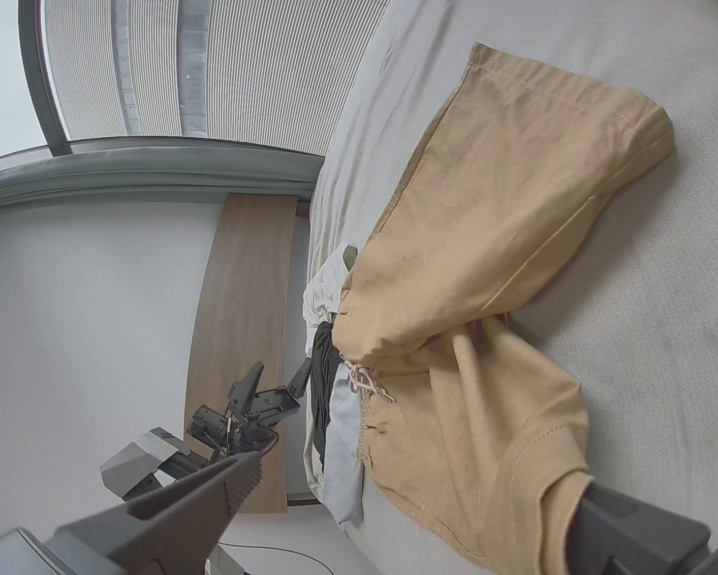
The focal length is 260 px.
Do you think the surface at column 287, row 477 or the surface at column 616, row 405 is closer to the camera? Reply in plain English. The surface at column 616, row 405 sits closer.
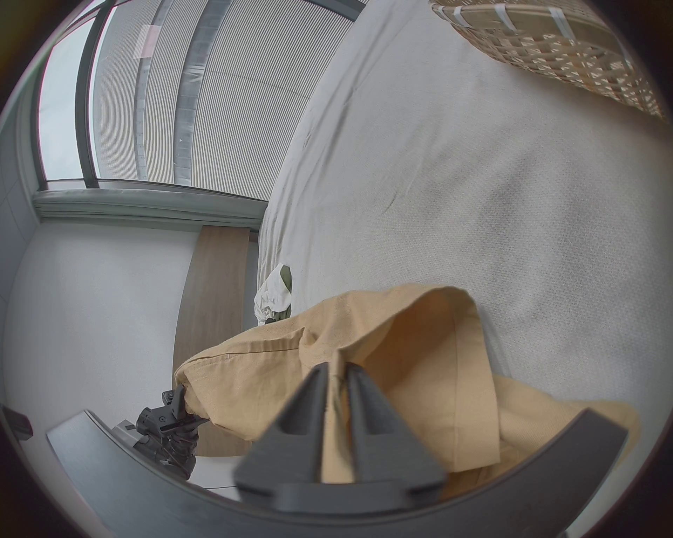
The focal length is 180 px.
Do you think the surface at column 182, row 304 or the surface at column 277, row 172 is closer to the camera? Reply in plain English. The surface at column 182, row 304 sits closer.
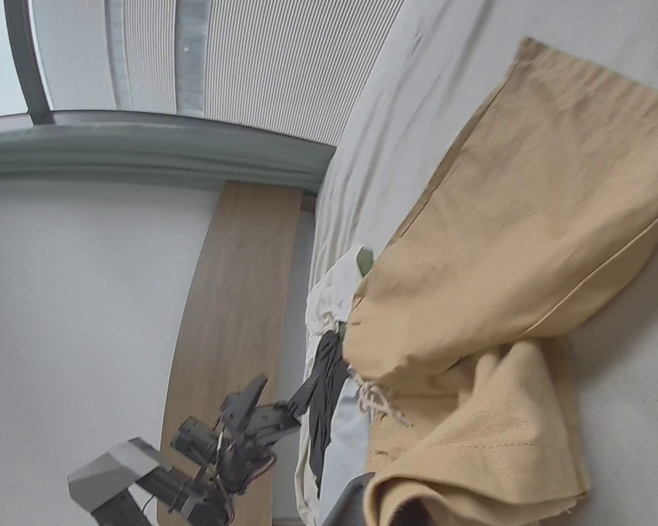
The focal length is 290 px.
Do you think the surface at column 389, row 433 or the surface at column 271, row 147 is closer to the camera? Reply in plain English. The surface at column 389, row 433 sits closer.
